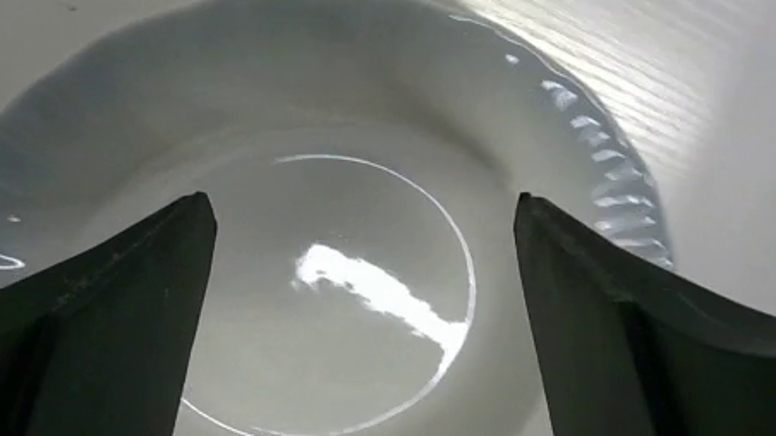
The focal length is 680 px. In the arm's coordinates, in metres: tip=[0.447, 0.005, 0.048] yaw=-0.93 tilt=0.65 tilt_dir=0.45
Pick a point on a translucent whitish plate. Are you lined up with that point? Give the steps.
Translucent whitish plate: pixel (363, 133)
Spot straight below the gripper: (347, 165)
Error right in the image ≈ 0.004 m
Error up in the image ≈ 0.009 m
Image right, in the arm's axes = (cos(yaw), sin(yaw)) = (cos(-0.93), sin(-0.93)) = (0.598, -0.802)
Image up, in the arm's axes = (-sin(yaw), cos(yaw)) = (0.802, 0.598)
Move = error right × image right + error up × image up = 0.004 × (0.598, -0.802) + 0.009 × (0.802, 0.598) = (0.010, 0.002) m
Target = tip + move = (0.447, 0.005) + (0.010, 0.002) = (0.457, 0.007) m
Length of the move = √(0.010² + 0.002²) = 0.010 m
Lined up (within 0.02 m)? 0.010 < 0.02, so yes
